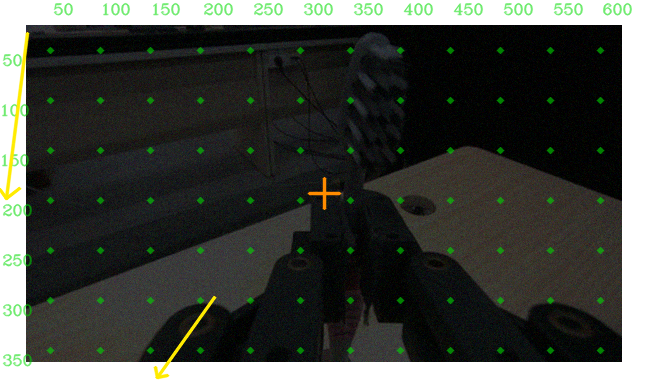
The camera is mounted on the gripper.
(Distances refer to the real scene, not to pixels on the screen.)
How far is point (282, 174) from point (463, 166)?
133.7 centimetres.
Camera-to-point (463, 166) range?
51.7 centimetres.
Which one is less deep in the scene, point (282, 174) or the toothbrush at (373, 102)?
The toothbrush at (373, 102).
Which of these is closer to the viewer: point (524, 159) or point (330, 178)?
Point (524, 159).
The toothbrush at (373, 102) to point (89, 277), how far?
142.2 centimetres.
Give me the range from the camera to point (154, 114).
127.8 centimetres.
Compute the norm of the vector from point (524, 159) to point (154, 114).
147.3 centimetres.
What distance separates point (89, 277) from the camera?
113.4 centimetres.
